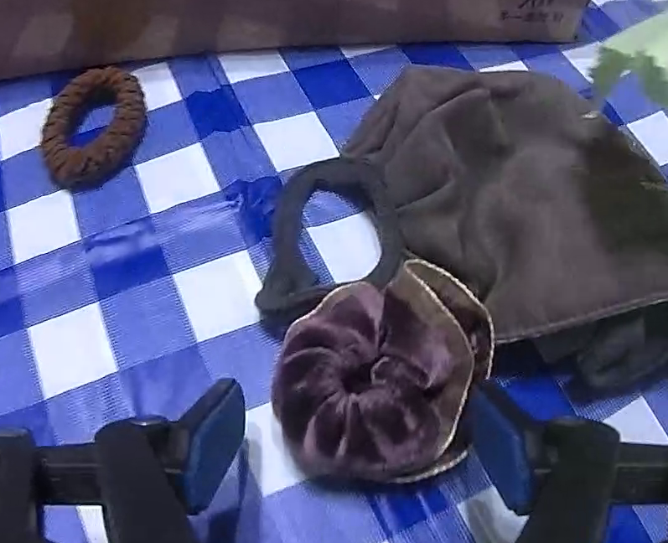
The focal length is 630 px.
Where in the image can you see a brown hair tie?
(94, 126)

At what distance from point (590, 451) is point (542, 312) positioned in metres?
0.09

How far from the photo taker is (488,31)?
0.938 ft

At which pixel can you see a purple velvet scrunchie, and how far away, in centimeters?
(377, 371), 14.8 centimeters

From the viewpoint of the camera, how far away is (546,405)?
20.1cm

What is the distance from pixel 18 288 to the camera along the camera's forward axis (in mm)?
207

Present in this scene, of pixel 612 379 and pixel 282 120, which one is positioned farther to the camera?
pixel 282 120

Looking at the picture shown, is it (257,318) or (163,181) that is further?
(163,181)

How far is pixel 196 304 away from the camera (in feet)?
0.69

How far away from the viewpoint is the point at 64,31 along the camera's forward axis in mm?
240

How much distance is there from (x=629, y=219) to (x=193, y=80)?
7.43 inches

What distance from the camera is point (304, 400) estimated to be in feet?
0.50

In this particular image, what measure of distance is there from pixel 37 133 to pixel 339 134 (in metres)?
0.13

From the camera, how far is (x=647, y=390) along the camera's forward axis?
205mm

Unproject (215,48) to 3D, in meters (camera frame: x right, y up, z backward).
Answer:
(-0.054, 0.101, -0.268)

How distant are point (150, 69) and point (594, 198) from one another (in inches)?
7.72

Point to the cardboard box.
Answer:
(243, 2)

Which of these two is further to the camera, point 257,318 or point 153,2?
point 153,2

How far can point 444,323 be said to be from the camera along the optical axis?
0.481ft

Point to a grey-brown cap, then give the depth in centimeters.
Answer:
[536, 204], 20.2 centimeters

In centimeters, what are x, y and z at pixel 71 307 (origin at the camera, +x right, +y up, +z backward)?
(-9.2, -1.3, -20.6)
